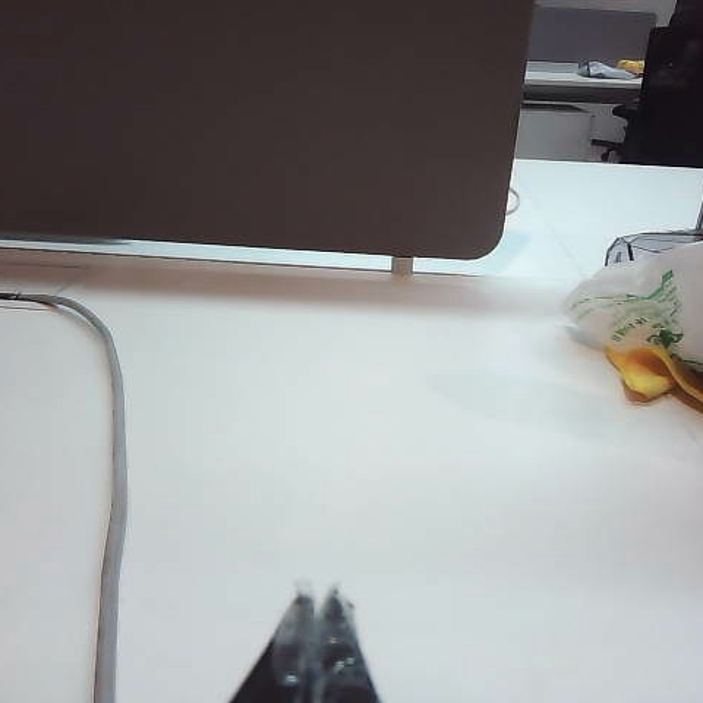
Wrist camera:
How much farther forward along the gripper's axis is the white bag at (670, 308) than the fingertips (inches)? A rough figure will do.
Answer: About 15 in.
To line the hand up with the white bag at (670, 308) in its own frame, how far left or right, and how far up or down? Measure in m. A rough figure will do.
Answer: 0.21 m to the right and 0.14 m down.
